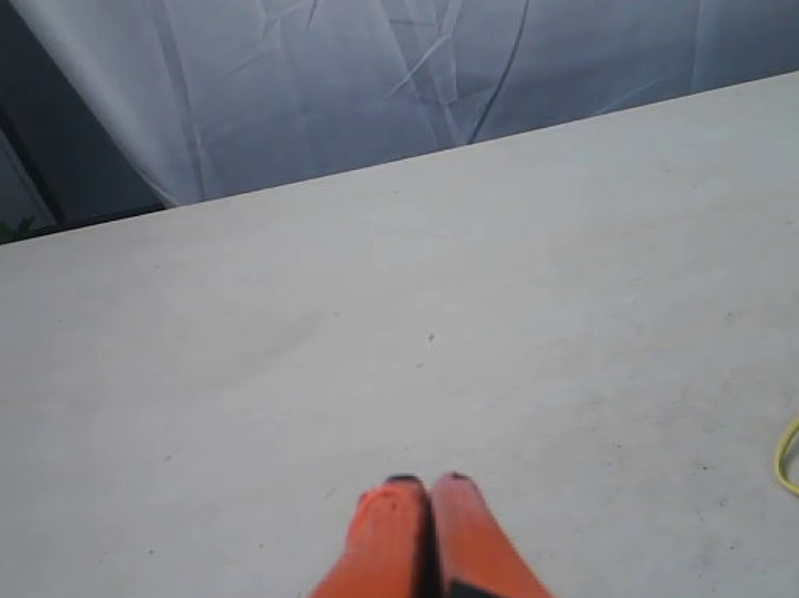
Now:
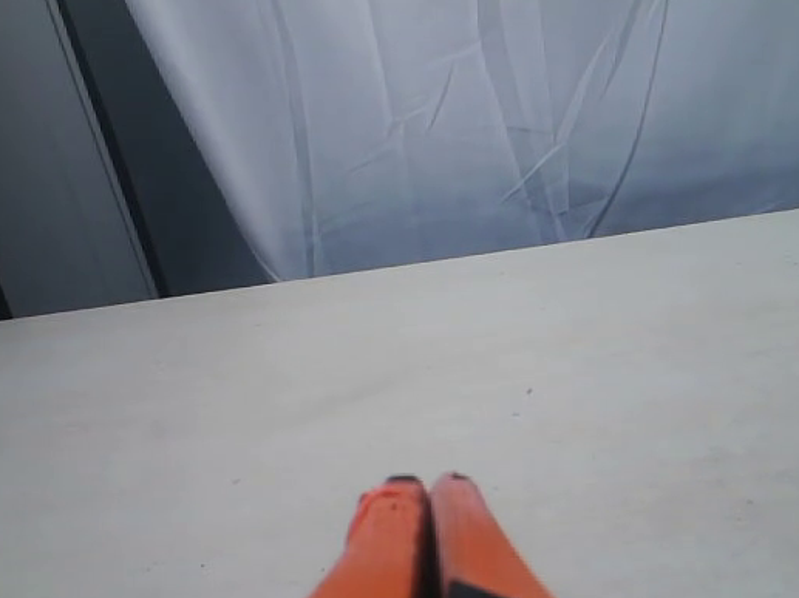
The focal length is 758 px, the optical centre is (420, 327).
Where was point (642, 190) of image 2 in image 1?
[528, 77]
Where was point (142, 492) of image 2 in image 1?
[79, 476]
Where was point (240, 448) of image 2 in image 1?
[165, 421]
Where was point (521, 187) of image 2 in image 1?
[409, 80]
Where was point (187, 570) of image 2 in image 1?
[139, 558]
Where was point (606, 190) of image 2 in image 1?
[494, 79]
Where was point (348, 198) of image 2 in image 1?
[229, 105]
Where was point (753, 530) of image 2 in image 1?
[622, 475]
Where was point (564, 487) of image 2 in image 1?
[467, 443]
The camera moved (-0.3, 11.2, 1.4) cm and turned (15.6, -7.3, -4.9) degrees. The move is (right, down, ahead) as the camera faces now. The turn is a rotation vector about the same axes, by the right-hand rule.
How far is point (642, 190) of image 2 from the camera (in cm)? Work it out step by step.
Match in image 1: (528, 77)
Lens distortion: small
Corrected for the turn = (528, 77) rotated by (-15.6, 7.3, 4.9) degrees = (634, 302)
Parallax in y = 302 - 190 = 112 px
Pixels from centre = 302 - 327 = -25 px
Depth = (focal length * move down - pixels from centre * move ahead) / parallax = (758 * 11.2 - (-25) * 1.4) / 112 = (8489.6 - (-35)) / 112 = 8524.6 / 112 = 76.1 cm
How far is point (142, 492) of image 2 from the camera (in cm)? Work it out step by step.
Match in image 1: (79, 476)
Lens distortion: small
Corrected for the turn = (79, 476) rotated by (-15.6, 7.3, 4.9) degrees = (145, 666)
Parallax in y = 666 - 492 = 174 px
Pixels from centre = 666 - 327 = 339 px
Depth = (focal length * move down - pixels from centre * move ahead) / parallax = (758 * 11.2 - 339 * 1.4) / 174 = (8489.6 - 474.6) / 174 = 8015 / 174 = 46.1 cm
